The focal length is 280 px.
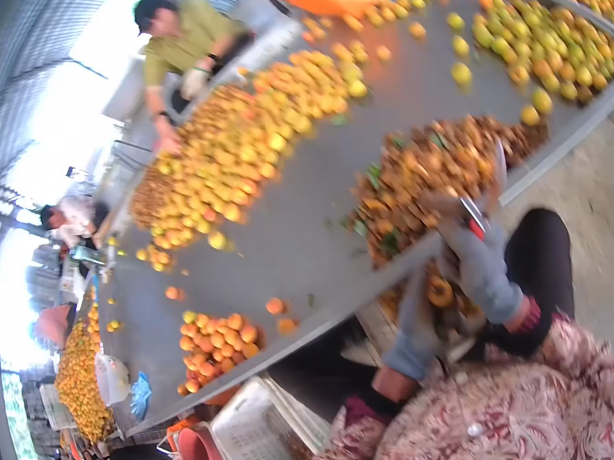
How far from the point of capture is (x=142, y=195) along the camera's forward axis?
1.06 metres

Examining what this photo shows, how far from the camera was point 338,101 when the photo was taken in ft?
1.99

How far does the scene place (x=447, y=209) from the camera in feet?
0.78

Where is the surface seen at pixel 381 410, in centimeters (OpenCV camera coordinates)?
(8.2, 21.3, 26.9)

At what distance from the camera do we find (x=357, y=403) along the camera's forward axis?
0.29m

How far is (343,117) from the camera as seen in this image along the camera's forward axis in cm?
60.1

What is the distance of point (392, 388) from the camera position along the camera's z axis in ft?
0.92

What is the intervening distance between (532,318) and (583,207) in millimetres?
682

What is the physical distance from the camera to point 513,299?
217 mm

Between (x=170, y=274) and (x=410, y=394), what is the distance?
85.3 centimetres

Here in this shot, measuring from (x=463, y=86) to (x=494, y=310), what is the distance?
1.588 feet

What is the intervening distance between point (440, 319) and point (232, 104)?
0.89 m

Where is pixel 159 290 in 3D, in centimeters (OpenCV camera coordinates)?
(-55.2, 20.6, 90.9)

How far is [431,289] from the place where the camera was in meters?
0.31

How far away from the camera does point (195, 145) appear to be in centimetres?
91.2

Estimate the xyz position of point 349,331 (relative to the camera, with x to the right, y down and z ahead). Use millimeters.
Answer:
(107, 264, 686)
